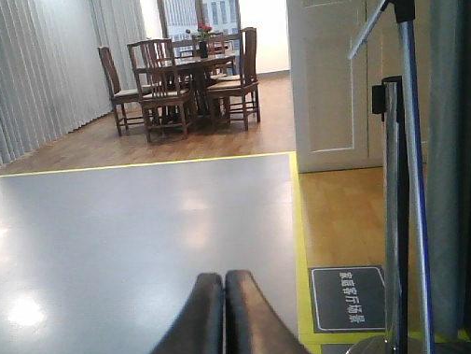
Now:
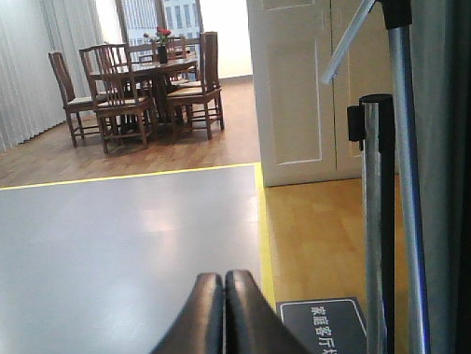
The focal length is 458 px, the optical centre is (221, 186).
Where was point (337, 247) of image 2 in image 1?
[365, 225]
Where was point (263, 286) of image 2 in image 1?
[296, 254]
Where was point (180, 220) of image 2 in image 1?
[220, 200]
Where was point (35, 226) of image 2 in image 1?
[90, 203]
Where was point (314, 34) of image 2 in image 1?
[349, 29]
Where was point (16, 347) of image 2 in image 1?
[83, 297]
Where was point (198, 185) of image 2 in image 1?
[236, 170]
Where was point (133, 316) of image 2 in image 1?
[182, 275]
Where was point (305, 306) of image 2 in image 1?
[334, 272]
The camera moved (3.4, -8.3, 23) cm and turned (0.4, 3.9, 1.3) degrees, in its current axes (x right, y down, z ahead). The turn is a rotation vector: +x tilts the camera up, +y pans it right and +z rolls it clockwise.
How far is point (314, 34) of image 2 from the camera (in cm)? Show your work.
Match in image 1: (349, 29)
Lens distortion: small
With the camera's turn undone = (349, 29) rotated by (-0.4, -3.9, -1.3) degrees = (312, 33)
Disparity in x = 312 - 314 = -2 px, too small to triangulate
Estimated depth ≈ 267.0 cm
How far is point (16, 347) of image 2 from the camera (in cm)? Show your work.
Match in image 1: (83, 297)
Lens distortion: small
With the camera's turn undone = (83, 297) rotated by (-0.4, -3.9, -1.3) degrees = (51, 307)
Disparity in y = 307 - 347 = -40 px
Pixels from centre = 307 - 186 = 121 px
Depth = (focal length · move down - pixels from centre · move ahead) / disparity = (458 · (-8.3) - 121 · 23) / (-40) = (-3801.4 - 2783) / (-40) = -6584.4 / (-40) = 164.6 cm
